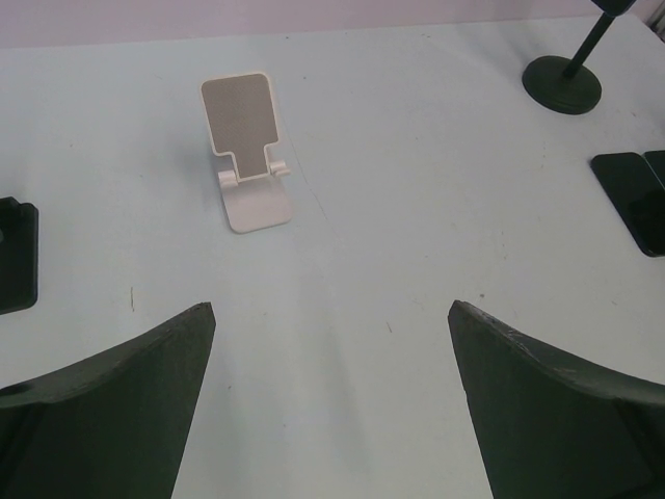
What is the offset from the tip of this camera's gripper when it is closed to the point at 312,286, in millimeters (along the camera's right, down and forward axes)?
(-22, 15, 250)

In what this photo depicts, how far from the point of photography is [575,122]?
0.56m

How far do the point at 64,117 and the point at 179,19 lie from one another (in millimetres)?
202

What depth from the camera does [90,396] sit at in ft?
0.24

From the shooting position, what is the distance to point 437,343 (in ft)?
1.26

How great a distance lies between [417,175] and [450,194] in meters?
0.05

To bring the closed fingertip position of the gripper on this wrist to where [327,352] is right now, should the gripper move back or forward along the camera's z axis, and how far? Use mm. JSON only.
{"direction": "forward", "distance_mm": 220}

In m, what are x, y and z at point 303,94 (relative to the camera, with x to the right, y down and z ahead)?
(-0.042, -0.209, 0.533)

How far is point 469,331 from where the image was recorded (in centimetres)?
12.6

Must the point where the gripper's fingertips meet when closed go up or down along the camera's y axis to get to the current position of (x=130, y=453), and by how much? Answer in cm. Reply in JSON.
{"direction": "down", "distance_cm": 2.7}

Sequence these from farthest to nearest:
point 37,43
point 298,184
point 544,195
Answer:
1. point 37,43
2. point 544,195
3. point 298,184

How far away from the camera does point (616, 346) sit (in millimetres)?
401

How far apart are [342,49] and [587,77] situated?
0.36 m

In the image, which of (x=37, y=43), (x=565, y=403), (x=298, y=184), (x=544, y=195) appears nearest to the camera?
(x=565, y=403)

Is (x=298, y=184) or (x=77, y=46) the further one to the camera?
(x=77, y=46)

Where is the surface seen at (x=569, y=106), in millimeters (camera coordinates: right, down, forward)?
(327, -204, 562)

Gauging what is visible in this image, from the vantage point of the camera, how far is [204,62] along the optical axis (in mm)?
543

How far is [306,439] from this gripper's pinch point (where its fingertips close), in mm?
229

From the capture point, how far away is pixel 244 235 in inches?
16.53

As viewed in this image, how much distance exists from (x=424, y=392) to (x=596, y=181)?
36.3 centimetres

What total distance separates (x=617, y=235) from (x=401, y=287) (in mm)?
276

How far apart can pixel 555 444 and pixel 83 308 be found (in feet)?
1.30

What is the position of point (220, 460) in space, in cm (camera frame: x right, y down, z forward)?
(-9.1, 16.4, 31.9)

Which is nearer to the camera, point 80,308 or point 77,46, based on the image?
point 80,308

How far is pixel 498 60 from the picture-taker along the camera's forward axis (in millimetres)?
613

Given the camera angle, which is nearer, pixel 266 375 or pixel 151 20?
pixel 266 375

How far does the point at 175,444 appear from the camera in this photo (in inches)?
4.42
